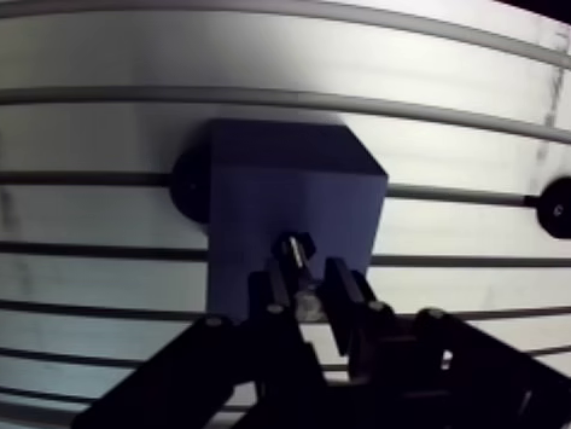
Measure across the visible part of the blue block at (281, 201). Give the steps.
True size ≈ 8.0 cm
Edge pixels: (204, 226), (384, 170)
Size in pixels = √((384 - 204)² + (226 - 170)²) = 189 px
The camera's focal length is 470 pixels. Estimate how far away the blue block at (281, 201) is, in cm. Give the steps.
Distance from the camera = focal length · true size / size in pixels = 470 · 8.0 / 189 = 19.9 cm
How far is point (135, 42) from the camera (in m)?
0.222
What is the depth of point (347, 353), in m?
0.146
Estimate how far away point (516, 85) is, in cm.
22.8
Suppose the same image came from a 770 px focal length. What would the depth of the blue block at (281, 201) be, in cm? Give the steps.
Distance from the camera = focal length · true size / size in pixels = 770 · 8.0 / 189 = 32.6 cm
